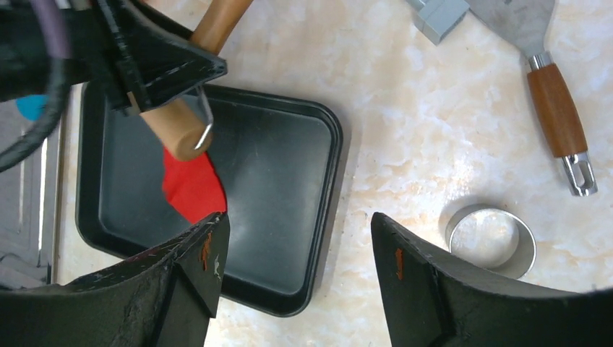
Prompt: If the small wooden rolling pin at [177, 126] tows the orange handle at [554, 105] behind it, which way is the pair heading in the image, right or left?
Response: left

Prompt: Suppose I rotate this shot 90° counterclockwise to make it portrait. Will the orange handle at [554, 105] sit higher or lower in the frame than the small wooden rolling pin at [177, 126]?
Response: higher

